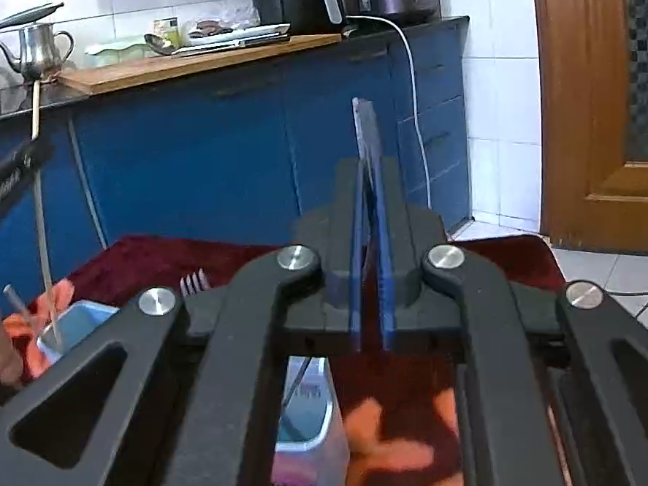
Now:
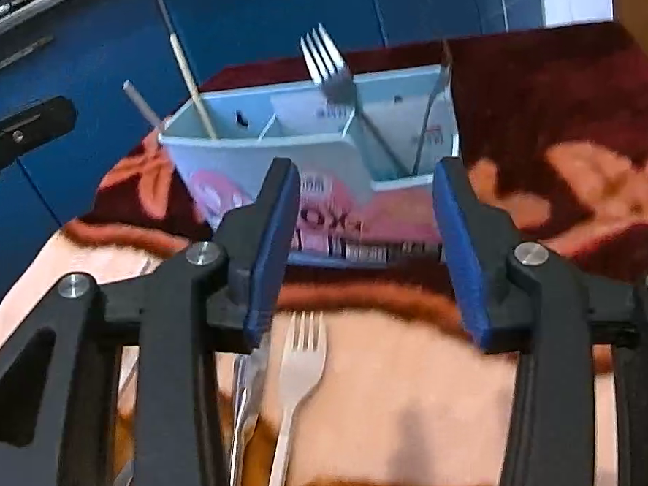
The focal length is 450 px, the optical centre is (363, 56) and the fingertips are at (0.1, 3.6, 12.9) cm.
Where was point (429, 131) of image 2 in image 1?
[304, 386]
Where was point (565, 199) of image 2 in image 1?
[450, 446]
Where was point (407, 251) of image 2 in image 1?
out of view
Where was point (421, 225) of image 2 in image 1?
[293, 475]
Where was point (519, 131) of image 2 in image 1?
[406, 378]
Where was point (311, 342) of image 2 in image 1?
out of view
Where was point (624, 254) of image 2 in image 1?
out of view
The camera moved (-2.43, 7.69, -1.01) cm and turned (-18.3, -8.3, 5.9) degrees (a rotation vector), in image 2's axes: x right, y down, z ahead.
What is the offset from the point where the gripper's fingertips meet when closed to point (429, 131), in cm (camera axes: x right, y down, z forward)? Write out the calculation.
In image 1: (304, 386)
Lens distortion: too large to triangulate
Depth by eye ≈ 28.4 cm
Right of the camera = (x − centre x) × depth / focal length = (429 − 363) × 28.4 / 450 = 4.2 cm
Down from the camera = (y − centre y) × depth / focal length = (131 − 56) × 28.4 / 450 = 4.7 cm
From the fingertips = (right, down, depth) − fingertips = (4.2, 4.7, 28.4) − (0.1, 3.6, 12.9) = (4.1, 1.1, 15.5) cm
Between the fingers? no
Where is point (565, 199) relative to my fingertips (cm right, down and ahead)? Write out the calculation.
In image 1: (450, 446)
Lens distortion: too large to triangulate
Depth by eye ≈ 28.1 cm
Right of the camera ≈ 14.2 cm
Down from the camera ≈ 10.1 cm
From the fingertips = (right, down, depth) − fingertips = (14.2, 10.1, 28.1) − (0.1, 3.6, 12.9) = (14.1, 6.5, 15.2) cm
Between the fingers? no
